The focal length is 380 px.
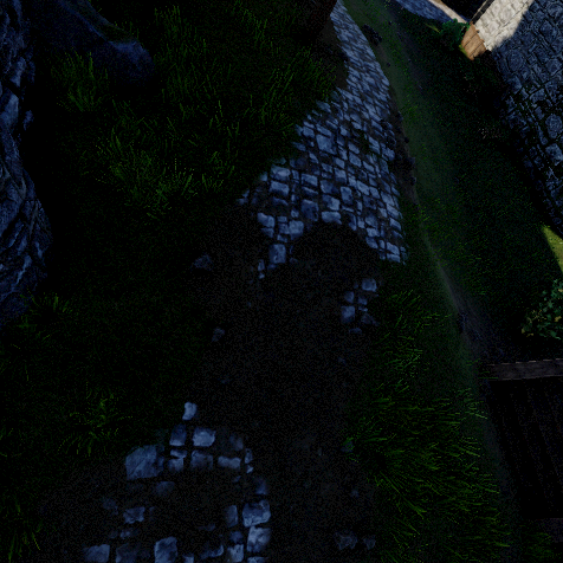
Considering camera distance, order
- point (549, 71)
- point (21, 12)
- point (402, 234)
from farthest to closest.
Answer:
point (549, 71) > point (402, 234) > point (21, 12)

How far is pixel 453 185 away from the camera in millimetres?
14441

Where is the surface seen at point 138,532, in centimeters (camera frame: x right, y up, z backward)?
(-185, -324, -508)

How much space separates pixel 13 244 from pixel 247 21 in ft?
21.9

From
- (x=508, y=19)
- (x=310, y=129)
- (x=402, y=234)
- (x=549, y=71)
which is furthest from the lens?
(x=508, y=19)

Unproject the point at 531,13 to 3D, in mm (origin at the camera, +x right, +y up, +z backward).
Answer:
(12861, 13799, -18806)

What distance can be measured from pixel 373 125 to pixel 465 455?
723 cm

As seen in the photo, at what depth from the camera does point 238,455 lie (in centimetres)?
563

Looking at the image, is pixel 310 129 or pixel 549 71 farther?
pixel 549 71

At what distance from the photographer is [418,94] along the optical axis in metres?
16.5

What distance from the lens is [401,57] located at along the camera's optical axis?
17205 mm

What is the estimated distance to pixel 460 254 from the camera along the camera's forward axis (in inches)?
478

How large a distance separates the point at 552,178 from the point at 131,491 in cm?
2008

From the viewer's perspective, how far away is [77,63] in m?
5.91

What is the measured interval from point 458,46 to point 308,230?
22.8 metres

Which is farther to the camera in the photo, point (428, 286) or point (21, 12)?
point (428, 286)

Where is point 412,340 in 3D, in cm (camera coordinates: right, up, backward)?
(239, -104, -699)

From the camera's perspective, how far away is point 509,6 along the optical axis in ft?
65.8

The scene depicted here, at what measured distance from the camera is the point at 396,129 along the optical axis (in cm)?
959

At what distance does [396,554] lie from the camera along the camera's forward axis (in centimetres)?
599

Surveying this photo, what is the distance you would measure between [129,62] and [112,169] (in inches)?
77.8

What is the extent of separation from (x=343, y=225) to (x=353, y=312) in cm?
167

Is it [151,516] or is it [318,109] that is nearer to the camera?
[151,516]
